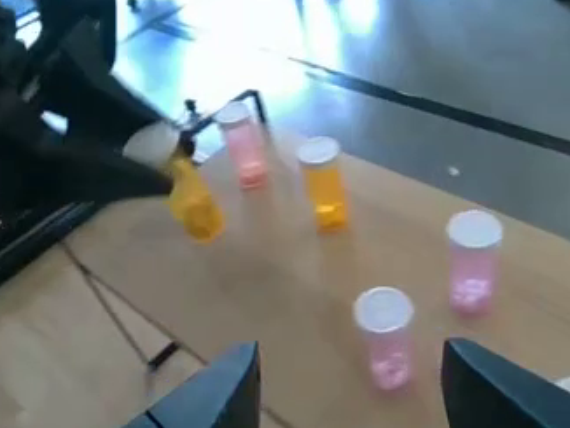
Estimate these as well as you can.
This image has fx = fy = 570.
Should the end effector go left or right so it's aligned with the pink bottle at <472, 227>?
(A) left
(B) right

B

What is the depth gap between the gripper fingertips and the pink bottle at <472, 227>, along the approach direction only?
(A) 33 centimetres
(B) 18 centimetres

B

